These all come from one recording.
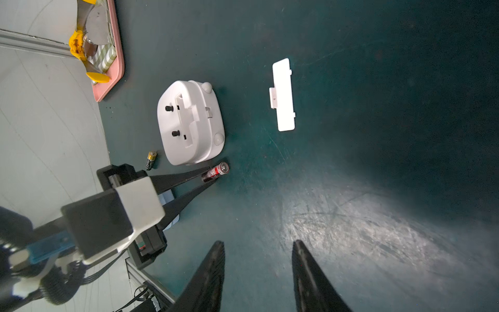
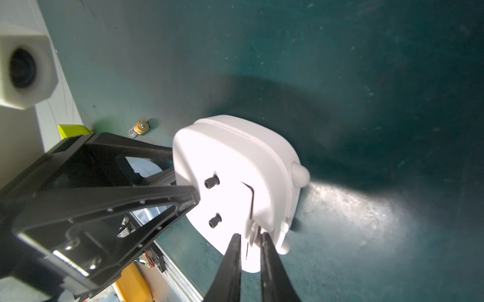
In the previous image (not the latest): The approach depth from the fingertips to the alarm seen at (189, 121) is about 0.12 m.
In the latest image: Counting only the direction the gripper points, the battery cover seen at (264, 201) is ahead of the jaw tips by 0.01 m.
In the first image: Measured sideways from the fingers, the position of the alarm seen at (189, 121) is 0.07 m to the left.
